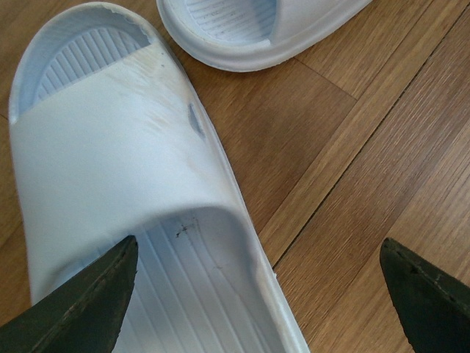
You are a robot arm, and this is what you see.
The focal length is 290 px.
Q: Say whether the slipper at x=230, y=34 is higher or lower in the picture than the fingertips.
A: higher
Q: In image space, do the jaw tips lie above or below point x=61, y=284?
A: above
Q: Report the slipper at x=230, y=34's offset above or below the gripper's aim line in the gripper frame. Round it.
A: 0.06m up
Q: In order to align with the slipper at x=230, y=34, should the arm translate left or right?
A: left
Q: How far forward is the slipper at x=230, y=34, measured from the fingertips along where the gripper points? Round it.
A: 0.09m
